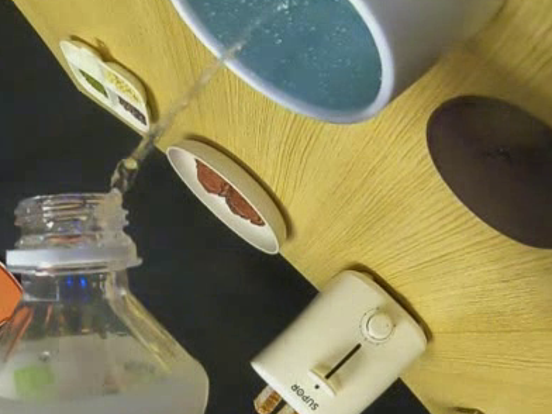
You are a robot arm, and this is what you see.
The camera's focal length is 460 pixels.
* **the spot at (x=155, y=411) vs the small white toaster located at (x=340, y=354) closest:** spot at (x=155, y=411)
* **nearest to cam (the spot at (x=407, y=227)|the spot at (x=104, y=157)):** spot at (x=407, y=227)
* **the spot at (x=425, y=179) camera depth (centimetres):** 26.4
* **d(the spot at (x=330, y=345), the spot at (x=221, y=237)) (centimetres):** 36.0
